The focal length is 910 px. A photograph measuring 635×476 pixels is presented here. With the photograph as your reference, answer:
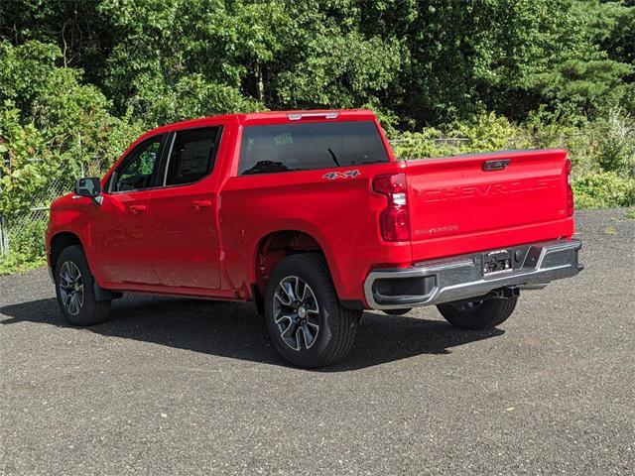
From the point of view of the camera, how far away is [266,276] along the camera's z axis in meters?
7.32

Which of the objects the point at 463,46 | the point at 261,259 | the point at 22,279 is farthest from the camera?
the point at 463,46

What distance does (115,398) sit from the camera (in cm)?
624

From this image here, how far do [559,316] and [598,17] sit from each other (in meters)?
32.7

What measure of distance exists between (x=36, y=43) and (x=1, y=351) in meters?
13.7

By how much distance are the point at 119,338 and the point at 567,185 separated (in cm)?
424

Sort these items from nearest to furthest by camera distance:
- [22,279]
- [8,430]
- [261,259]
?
[8,430]
[261,259]
[22,279]

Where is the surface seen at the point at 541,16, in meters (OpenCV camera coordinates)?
(7.42, -7.35, 30.28)

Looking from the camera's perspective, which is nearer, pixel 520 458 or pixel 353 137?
pixel 520 458

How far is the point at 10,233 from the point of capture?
14633mm

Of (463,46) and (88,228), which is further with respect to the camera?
(463,46)

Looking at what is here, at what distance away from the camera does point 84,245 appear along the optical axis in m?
9.08

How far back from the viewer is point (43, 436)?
5469mm

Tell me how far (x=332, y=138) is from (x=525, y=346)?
2383 millimetres

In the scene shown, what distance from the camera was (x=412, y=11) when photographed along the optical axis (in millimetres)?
28750

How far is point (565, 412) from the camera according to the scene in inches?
214

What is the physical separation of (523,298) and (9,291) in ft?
21.8

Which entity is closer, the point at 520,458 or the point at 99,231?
the point at 520,458

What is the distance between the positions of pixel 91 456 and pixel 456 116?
28162mm

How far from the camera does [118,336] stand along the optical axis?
28.2 feet

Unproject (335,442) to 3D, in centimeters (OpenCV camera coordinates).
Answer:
(10, 114, 506)

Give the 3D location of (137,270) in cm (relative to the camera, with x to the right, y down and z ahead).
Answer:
(-166, 30, 843)

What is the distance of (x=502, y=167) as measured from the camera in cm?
666
